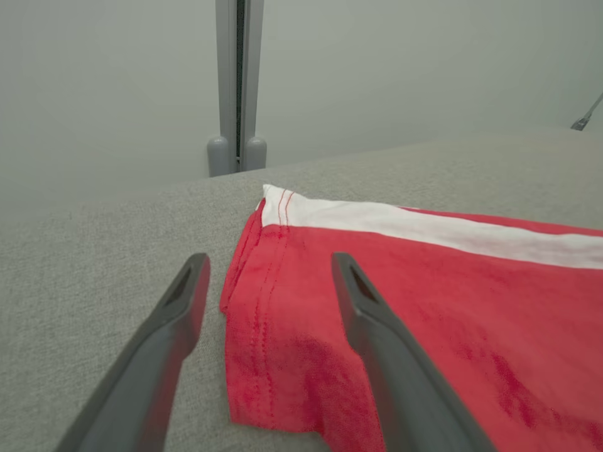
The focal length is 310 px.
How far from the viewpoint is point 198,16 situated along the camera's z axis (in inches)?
16.22

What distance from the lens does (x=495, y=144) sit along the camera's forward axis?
0.393 meters

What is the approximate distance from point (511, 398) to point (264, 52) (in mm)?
501

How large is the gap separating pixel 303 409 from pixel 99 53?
0.482 meters

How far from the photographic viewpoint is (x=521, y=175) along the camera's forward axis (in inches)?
12.94

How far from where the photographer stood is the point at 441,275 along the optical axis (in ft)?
0.587

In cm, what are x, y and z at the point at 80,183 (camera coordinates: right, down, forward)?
(-37.0, -7.2, 48.6)

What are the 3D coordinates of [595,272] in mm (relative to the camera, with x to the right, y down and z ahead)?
(171, 27, 182)

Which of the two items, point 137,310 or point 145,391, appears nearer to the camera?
point 145,391

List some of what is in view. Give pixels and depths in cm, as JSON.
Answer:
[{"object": "grey upright post", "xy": [237, 88], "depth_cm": 51.3}, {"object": "garment", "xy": [472, 326], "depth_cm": 14.5}]

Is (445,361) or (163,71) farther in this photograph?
(163,71)

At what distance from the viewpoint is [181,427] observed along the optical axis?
118mm

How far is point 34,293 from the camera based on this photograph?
0.507 ft

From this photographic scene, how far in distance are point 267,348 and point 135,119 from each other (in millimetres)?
465

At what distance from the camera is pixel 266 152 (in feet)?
1.924

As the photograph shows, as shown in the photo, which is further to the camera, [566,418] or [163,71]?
[163,71]

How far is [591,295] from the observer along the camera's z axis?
0.169 meters

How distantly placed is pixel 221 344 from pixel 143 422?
0.315 ft
